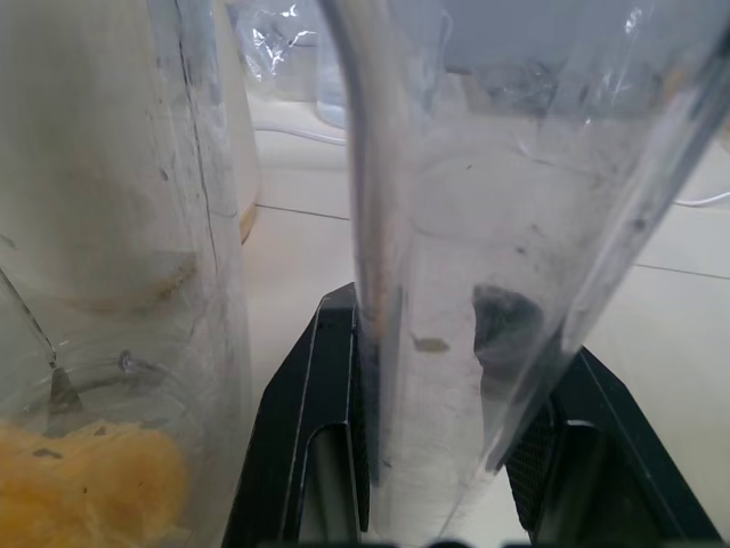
Q: Depth ordering question: point (260, 240) in front of point (524, 510) relative to the camera? Return a boolean.
A: False
Q: How much extra distance from the camera does point (261, 242) have compared with point (354, 376)? Tell me briefly.
A: Around 0.194 meters deeper.
Q: distance point (261, 242) and point (354, 376)
Tell me briefly.
A: Around 0.204 meters, point to point.
Q: depth of point (635, 411)
Tell me briefly.
A: About 0.064 meters from the camera.
Q: What's the camera's distance to point (529, 460)? Tell me briefly.
A: It's 0.069 meters away.
Q: What's the camera depth reading for point (357, 516)? Tell me briefly.
A: That's 0.068 meters.
